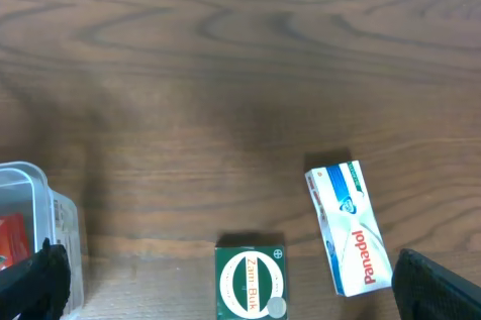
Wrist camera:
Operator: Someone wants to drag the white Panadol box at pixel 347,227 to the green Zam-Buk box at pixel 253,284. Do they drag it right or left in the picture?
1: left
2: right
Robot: 1: left
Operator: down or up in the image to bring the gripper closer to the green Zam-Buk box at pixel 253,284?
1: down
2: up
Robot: 1: down
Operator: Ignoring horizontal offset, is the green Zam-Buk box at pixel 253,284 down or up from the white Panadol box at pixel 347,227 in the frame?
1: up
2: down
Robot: 2: down
